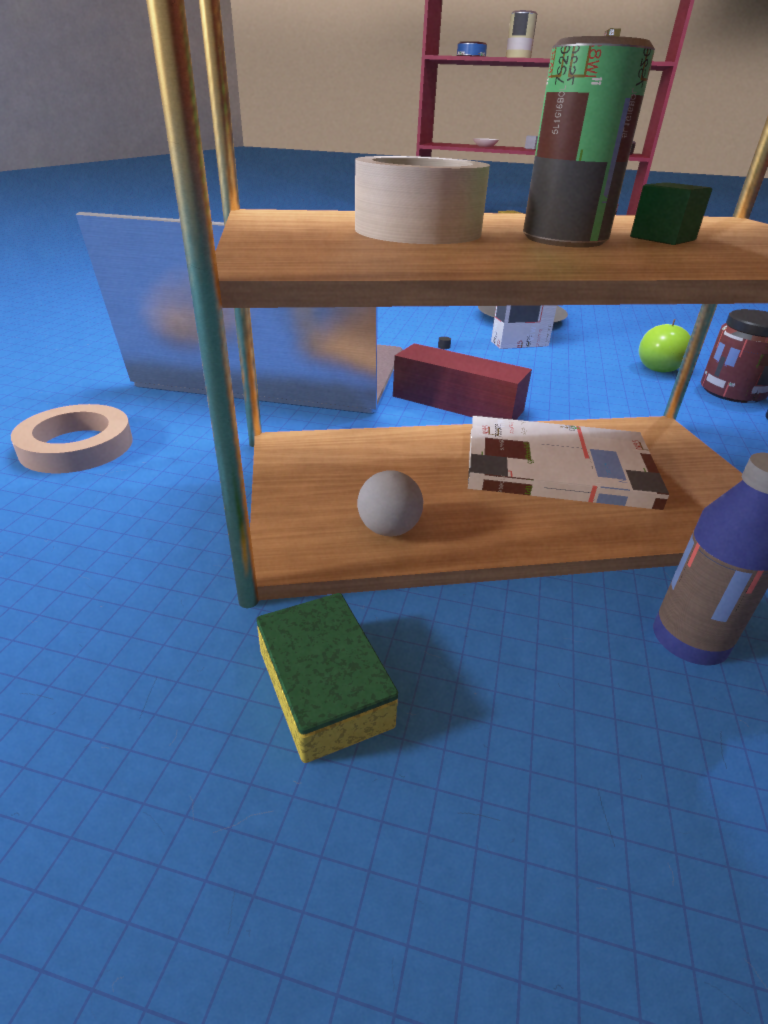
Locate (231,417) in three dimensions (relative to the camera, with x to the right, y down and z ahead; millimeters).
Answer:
(-94, -59, 355)

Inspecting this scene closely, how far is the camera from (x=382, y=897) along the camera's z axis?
28.6cm

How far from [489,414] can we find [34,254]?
4.174 feet

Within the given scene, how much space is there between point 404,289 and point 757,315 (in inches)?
26.95

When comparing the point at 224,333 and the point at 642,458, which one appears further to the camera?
the point at 642,458

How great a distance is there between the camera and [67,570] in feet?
1.553

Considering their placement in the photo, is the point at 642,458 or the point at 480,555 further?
the point at 642,458

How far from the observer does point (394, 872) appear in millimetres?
296

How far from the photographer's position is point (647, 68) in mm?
374

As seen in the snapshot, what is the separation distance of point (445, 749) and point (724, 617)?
0.210 meters

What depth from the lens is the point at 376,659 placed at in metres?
0.364

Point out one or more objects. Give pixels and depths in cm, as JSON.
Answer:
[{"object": "block", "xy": [460, 382], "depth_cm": 71.9}]

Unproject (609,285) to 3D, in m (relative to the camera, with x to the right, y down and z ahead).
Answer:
(0.138, -0.138, 0.350)

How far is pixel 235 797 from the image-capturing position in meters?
0.325

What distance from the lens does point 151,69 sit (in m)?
3.577

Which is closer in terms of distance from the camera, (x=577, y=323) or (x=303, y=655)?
(x=303, y=655)

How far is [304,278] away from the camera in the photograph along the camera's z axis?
0.325 m

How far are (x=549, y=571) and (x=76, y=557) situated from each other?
0.402 m
